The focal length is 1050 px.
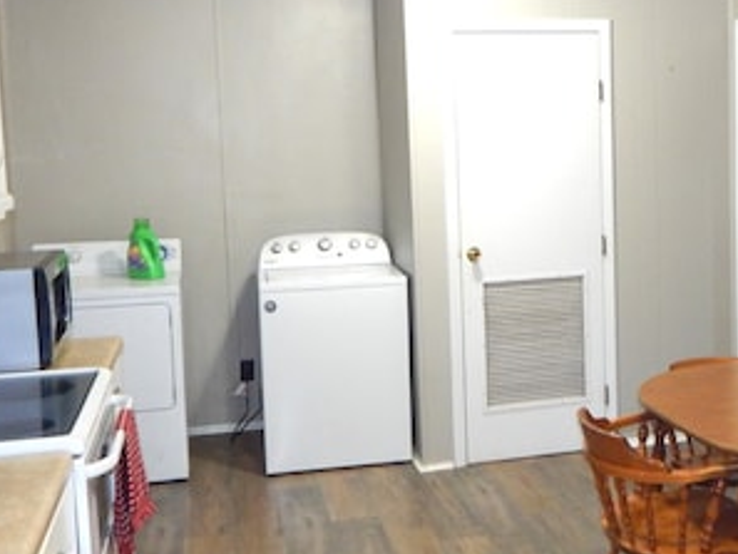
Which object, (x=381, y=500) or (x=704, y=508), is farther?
(x=381, y=500)

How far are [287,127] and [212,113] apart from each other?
0.36m

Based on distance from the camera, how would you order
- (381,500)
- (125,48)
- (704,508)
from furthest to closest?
(125,48), (381,500), (704,508)

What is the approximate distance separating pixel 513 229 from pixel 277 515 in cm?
157

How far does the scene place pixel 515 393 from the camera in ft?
15.7

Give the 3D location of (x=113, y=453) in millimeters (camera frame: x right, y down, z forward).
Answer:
(-583, 407, 2572)

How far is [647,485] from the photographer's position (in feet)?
8.72

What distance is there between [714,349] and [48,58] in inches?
136

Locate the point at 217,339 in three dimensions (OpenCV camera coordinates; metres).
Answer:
(-0.74, 0.31, 5.46)

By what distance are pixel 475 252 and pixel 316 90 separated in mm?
1315

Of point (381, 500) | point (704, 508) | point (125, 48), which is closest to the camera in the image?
point (704, 508)

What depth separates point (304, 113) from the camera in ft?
17.6

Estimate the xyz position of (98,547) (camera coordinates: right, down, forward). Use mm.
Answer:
(-598, 607, 2507)

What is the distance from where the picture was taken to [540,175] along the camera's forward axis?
4666mm

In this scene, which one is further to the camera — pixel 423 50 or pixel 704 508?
pixel 423 50

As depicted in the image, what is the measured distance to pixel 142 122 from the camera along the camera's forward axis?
5.29m

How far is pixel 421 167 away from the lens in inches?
179

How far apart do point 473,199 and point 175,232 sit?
5.21 feet

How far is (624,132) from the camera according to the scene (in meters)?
4.68

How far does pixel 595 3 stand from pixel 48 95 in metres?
2.61

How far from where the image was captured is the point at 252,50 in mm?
5292

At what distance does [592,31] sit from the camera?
460 centimetres
